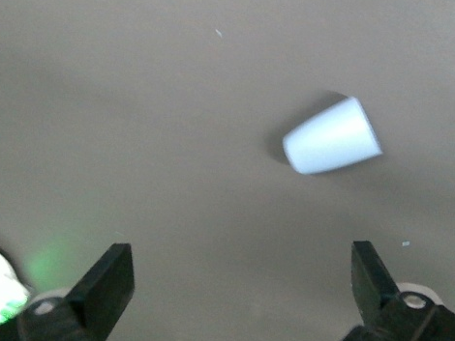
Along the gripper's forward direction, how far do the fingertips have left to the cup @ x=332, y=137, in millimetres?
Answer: 315
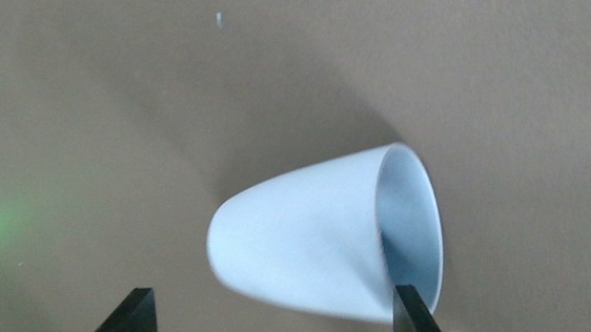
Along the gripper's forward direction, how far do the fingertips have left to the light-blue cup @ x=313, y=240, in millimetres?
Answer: 9
